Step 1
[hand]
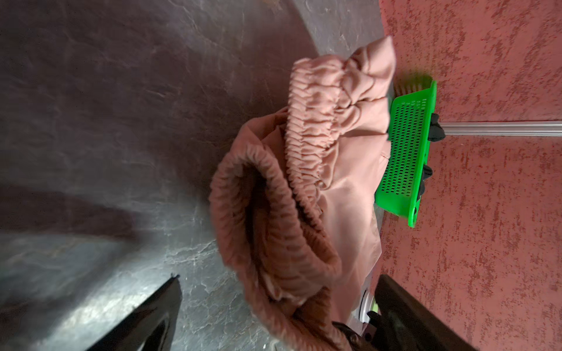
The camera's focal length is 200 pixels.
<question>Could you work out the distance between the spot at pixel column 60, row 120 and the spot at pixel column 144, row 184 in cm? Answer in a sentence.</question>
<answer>As the crow flies, the spot at pixel column 60, row 120 to the spot at pixel column 144, row 184 is 3.9 cm.</answer>
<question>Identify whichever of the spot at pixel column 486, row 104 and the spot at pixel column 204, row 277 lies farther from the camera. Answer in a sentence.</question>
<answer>Between the spot at pixel column 486, row 104 and the spot at pixel column 204, row 277, the greater distance from the camera belongs to the spot at pixel column 486, row 104.</answer>
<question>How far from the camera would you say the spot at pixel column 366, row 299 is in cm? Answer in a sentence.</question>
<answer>The distance from the camera to the spot at pixel column 366, row 299 is 60.9 cm.</answer>
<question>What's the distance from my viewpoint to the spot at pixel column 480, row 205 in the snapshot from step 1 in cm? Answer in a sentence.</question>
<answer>Seen from the camera, the spot at pixel column 480, row 205 in the snapshot from step 1 lies at a depth of 64.4 cm.</answer>
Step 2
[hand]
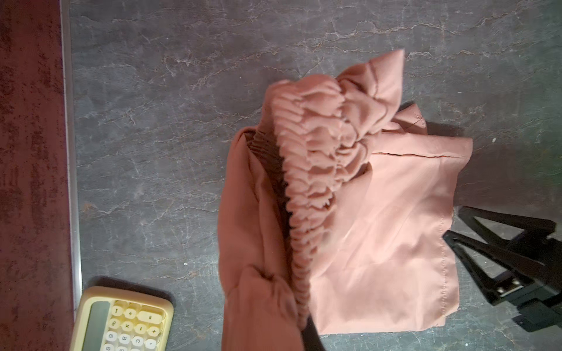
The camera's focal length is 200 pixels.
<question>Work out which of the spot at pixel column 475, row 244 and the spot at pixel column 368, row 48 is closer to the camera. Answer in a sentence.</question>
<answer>Of the two, the spot at pixel column 475, row 244 and the spot at pixel column 368, row 48, the one nearest the camera is the spot at pixel column 475, row 244.</answer>
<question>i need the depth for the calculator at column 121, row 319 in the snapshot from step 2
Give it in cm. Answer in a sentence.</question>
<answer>The z-distance from the camera to the calculator at column 121, row 319 in the snapshot from step 2 is 28.8 cm.</answer>
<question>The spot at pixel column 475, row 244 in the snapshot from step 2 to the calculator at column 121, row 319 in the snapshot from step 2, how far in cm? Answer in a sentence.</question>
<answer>Between the spot at pixel column 475, row 244 in the snapshot from step 2 and the calculator at column 121, row 319 in the snapshot from step 2, the distance is 47.9 cm.</answer>
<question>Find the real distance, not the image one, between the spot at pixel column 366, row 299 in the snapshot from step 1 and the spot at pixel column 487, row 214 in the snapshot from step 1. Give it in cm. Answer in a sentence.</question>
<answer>The spot at pixel column 366, row 299 in the snapshot from step 1 and the spot at pixel column 487, row 214 in the snapshot from step 1 sit about 46.4 cm from each other.</answer>
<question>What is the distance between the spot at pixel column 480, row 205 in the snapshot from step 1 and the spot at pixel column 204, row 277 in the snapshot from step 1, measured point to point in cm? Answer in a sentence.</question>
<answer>From the spot at pixel column 480, row 205 in the snapshot from step 1 to the spot at pixel column 204, row 277 in the snapshot from step 1 it is 87.3 cm.</answer>
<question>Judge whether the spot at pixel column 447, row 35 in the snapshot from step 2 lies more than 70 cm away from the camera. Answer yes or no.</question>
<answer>No.</answer>
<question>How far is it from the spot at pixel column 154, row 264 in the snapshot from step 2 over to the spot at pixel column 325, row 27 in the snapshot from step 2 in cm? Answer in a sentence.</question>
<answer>A string stretched from the spot at pixel column 154, row 264 in the snapshot from step 2 to the spot at pixel column 325, row 27 in the snapshot from step 2 would measure 42.9 cm.</answer>
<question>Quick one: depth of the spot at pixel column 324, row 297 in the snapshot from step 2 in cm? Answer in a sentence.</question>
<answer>The estimated depth of the spot at pixel column 324, row 297 in the snapshot from step 2 from the camera is 29.9 cm.</answer>
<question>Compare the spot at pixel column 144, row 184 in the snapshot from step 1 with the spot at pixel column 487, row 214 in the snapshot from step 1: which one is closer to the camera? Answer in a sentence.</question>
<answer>Weighing the spot at pixel column 144, row 184 in the snapshot from step 1 against the spot at pixel column 487, row 214 in the snapshot from step 1 for camera distance, the nearer is the spot at pixel column 144, row 184 in the snapshot from step 1.</answer>
